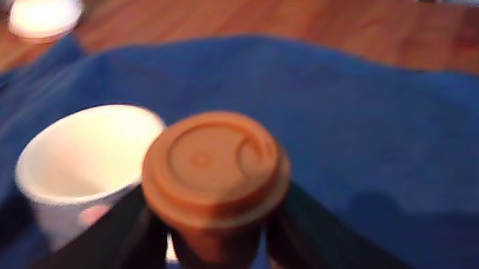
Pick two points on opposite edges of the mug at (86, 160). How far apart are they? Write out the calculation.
Physical size ≈ 8.6 cm
Opposite edges: (31, 206), (147, 110)
Size in the image = √((147 - 31)² + (206 - 110)²) = 151 px
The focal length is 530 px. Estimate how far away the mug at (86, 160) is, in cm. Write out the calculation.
Depth = focal length × physical size / size in the image = 530 × 8.6 / 151 = 30.2 cm
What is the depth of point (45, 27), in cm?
60.3
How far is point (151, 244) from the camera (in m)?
0.102
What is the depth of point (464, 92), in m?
0.378
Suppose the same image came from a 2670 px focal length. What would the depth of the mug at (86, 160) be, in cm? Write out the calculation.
Depth = focal length × physical size / size in the image = 2670 × 8.6 / 151 = 152.1 cm
